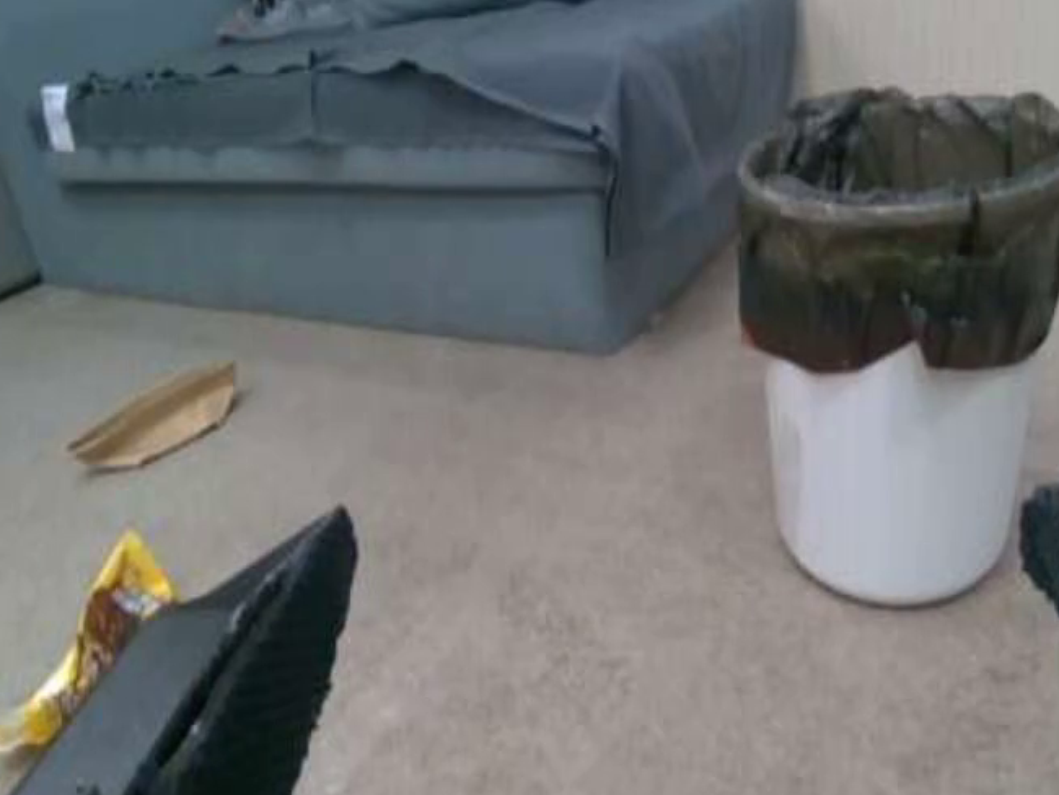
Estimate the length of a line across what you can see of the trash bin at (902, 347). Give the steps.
Physical size ≈ 20.1 cm
Opposite edges: (752, 342), (1035, 352)
Apparent size = √((1035 − 752)² + (352 − 342)²) = 283 px
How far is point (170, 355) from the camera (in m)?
1.217
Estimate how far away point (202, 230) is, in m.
1.310
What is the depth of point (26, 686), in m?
0.661
